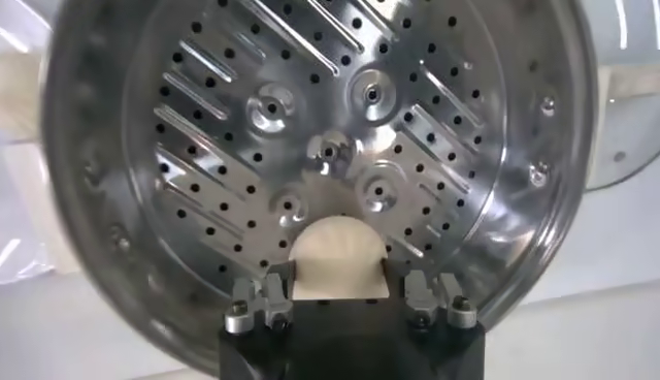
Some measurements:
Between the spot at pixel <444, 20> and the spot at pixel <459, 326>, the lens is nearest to the spot at pixel <459, 326>.
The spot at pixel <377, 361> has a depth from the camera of 12.8 cm.
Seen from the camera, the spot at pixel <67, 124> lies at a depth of 16.4 cm.
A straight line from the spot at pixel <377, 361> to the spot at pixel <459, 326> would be 4.3 cm long.
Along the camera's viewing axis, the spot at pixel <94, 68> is 17.5 cm out.
